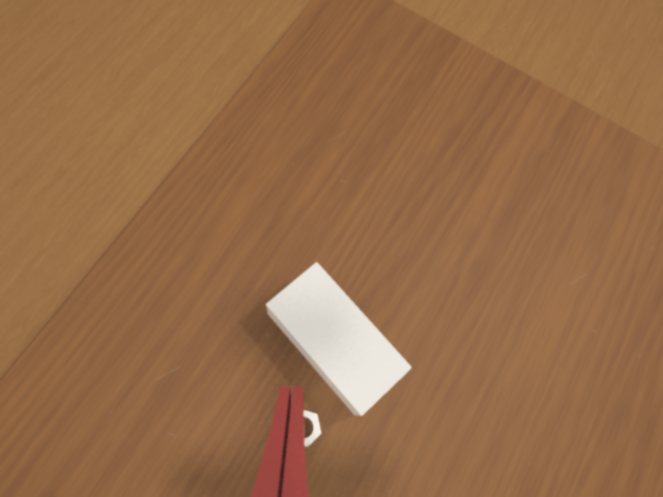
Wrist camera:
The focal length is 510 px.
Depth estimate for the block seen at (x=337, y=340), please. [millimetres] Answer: 302 millimetres.
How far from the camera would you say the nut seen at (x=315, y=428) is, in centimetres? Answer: 30.7 centimetres.
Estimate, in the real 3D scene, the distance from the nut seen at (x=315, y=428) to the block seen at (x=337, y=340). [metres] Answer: 0.056 metres.
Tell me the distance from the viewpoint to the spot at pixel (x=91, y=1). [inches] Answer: 45.3 inches.
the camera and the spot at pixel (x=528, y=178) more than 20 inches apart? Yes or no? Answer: No.
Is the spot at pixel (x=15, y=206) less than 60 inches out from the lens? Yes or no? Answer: Yes.
